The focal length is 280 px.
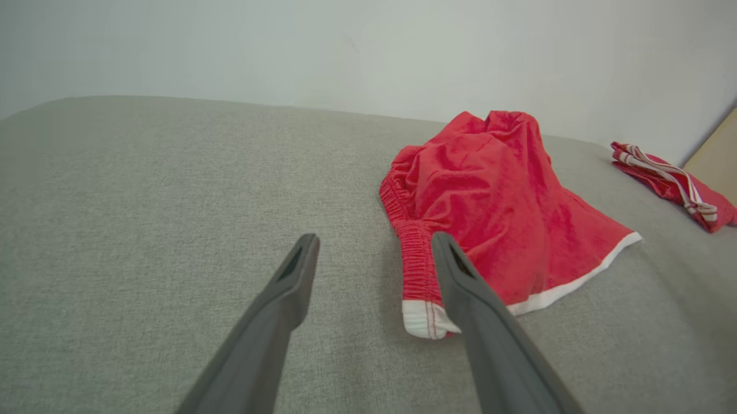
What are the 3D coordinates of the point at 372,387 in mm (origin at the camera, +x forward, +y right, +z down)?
(145, 3, 99)

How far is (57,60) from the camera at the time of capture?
48.0 cm

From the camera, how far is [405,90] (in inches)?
26.03

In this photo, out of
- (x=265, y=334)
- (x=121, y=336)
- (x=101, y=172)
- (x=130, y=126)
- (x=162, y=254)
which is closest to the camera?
(x=265, y=334)

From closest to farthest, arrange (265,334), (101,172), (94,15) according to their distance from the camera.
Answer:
(265,334), (101,172), (94,15)

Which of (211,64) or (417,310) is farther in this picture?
(211,64)

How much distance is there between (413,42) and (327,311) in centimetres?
60.5

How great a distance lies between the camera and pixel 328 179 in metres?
0.26

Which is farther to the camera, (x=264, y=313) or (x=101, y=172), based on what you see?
(x=101, y=172)

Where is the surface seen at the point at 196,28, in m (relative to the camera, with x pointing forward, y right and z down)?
(0.503, -0.308, -0.307)

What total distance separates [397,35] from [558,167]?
0.41 m

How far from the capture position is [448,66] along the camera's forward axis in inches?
25.60

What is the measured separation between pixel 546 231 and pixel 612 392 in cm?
11.2

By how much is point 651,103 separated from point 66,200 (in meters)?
1.35

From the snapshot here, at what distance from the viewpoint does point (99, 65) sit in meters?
0.50

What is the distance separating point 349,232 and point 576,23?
81.5cm

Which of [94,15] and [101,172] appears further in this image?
[94,15]

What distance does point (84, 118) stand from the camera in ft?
0.97

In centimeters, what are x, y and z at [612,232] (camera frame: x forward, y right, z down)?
(25.8, 23.2, 3.4)

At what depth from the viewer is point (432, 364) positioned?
0.16 meters

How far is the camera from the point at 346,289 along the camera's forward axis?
0.18 m

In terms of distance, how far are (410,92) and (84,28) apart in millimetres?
634

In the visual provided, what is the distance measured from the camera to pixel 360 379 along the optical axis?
0.14 m
